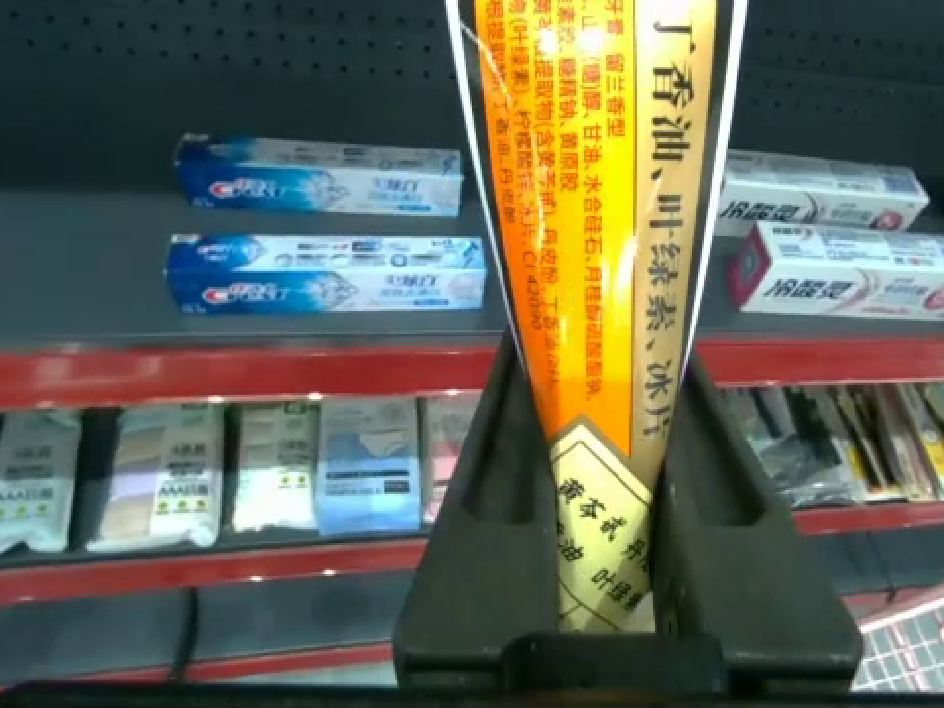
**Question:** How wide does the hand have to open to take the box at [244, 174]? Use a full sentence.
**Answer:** The true width of the box at [244, 174] is 5.0 centimeters.

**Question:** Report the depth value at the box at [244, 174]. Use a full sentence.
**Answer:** The z-distance from the camera to the box at [244, 174] is 46.3 centimeters.

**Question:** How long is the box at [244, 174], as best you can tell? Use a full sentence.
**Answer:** The estimated length of the box at [244, 174] is 20.1 centimeters.

